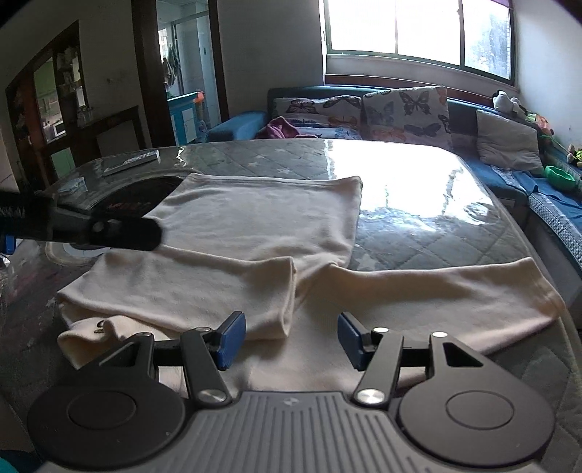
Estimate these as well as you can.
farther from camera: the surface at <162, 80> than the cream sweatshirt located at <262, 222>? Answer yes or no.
yes
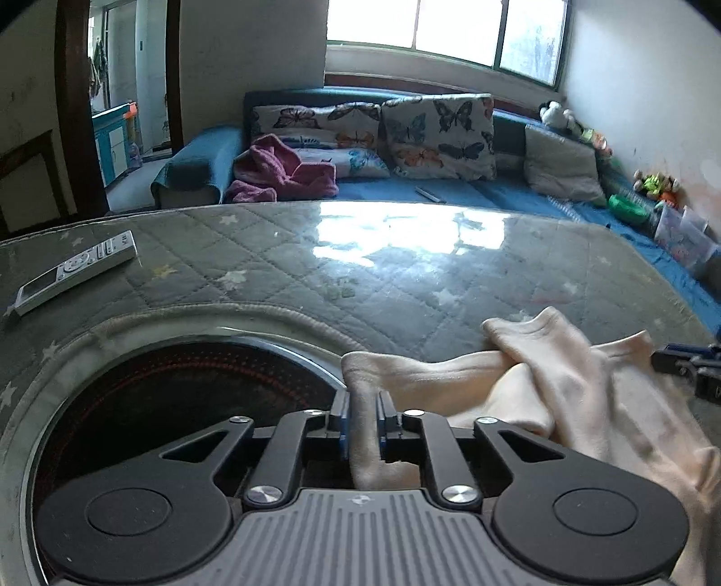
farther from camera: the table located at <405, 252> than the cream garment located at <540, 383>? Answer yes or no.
yes
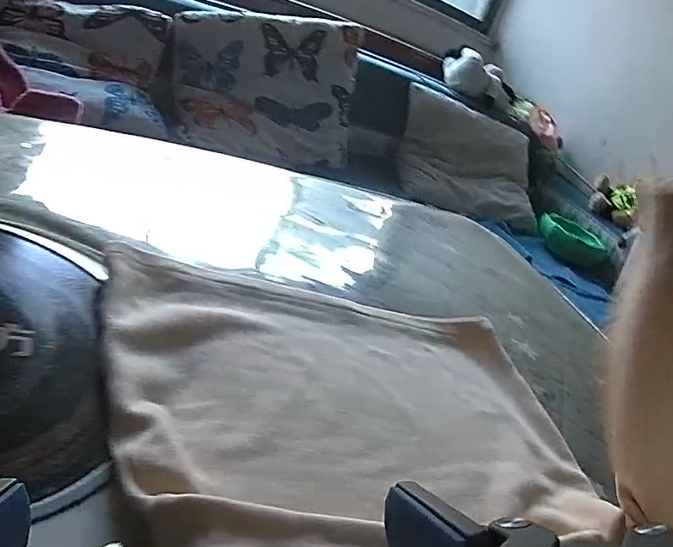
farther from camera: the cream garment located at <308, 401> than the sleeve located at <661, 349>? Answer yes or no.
yes
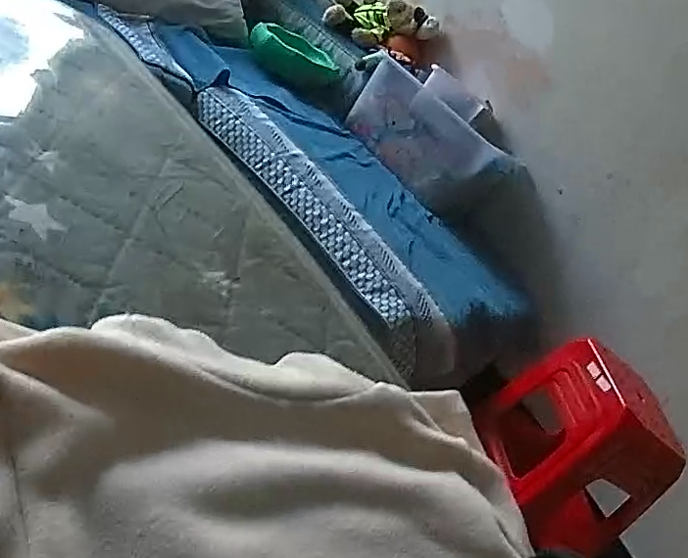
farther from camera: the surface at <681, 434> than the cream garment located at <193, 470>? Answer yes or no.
yes
